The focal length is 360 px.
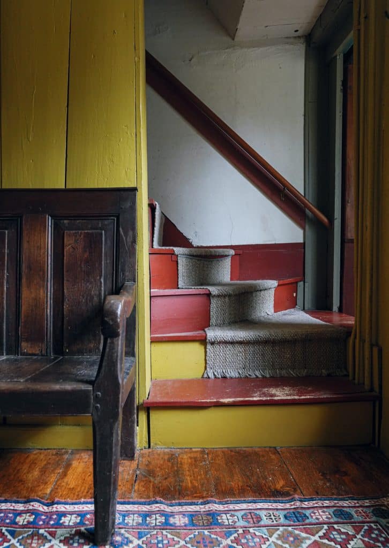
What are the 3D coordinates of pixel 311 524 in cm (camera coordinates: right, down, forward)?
(35, 75, 107)

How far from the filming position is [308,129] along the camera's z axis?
2.48 meters

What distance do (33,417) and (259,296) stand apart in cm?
128

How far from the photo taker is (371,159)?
4.98 feet

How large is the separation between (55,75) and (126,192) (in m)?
0.55

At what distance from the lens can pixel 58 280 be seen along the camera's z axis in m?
1.41

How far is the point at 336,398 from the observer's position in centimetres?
147

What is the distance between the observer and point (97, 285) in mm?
1390

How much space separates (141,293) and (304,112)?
187 cm

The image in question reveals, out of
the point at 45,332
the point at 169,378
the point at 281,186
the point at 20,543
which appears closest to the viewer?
the point at 20,543

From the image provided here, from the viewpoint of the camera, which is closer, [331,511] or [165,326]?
[331,511]

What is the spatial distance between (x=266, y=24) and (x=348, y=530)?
2.71 m

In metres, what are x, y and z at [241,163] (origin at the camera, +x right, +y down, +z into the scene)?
(0.34, -0.78, 2.53)

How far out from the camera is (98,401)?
0.99m

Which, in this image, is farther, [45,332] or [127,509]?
[45,332]

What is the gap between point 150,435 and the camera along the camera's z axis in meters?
1.48

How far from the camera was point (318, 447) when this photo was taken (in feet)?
4.89

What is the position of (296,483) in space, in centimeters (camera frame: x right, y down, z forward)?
(35, 73, 125)

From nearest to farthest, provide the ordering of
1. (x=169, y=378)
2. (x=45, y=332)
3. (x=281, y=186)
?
(x=45, y=332)
(x=169, y=378)
(x=281, y=186)

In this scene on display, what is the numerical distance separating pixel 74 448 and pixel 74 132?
128 cm

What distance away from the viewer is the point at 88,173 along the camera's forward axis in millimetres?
1422

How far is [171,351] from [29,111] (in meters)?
1.16
